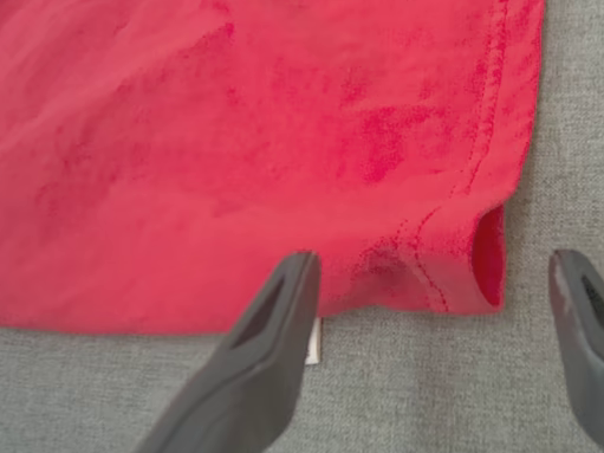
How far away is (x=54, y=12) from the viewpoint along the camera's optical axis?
0.996 feet

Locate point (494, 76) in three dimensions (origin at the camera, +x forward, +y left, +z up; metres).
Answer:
(0.172, -0.058, 0.047)

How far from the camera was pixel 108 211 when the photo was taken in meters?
0.223

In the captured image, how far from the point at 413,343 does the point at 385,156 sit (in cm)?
5.9

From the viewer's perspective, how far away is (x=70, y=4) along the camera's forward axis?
0.301 meters

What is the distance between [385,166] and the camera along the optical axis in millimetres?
175

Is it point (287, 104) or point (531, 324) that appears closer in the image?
point (531, 324)

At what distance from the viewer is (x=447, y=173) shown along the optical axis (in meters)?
0.160

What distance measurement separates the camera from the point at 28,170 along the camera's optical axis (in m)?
0.244

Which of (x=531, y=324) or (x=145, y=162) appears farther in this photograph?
(x=145, y=162)

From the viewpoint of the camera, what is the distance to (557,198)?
0.470ft

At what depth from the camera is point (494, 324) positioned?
136 mm

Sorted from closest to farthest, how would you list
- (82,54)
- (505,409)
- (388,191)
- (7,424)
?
(505,409), (388,191), (7,424), (82,54)

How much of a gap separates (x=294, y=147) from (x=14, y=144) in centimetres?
11.8

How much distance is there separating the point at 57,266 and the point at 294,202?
3.55 inches

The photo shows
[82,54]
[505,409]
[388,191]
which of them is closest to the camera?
[505,409]

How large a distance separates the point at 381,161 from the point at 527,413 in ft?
0.283

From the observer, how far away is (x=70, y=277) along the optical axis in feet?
0.717

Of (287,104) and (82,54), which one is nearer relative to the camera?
(287,104)

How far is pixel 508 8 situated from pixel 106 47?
171mm

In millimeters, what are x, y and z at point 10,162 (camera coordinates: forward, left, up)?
(250, 105, 23)

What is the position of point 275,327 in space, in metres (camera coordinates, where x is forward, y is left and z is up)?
(0.094, 0.004, -0.016)

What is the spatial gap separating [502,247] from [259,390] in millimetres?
81
